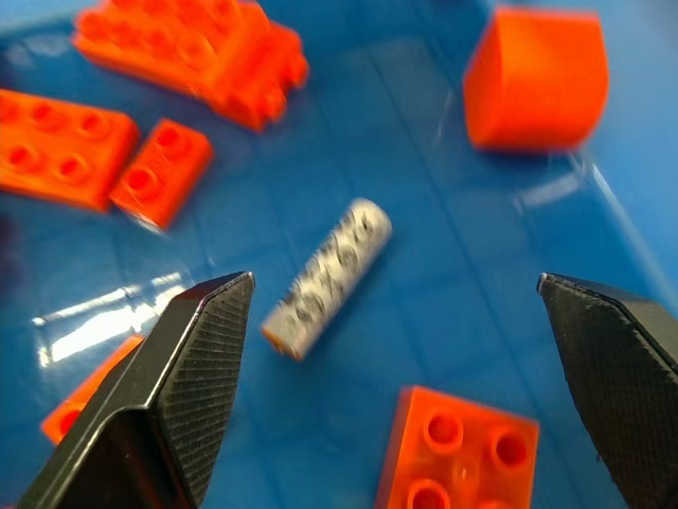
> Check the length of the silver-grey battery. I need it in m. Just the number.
0.051
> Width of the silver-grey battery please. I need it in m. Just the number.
0.016
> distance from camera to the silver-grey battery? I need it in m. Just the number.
0.115
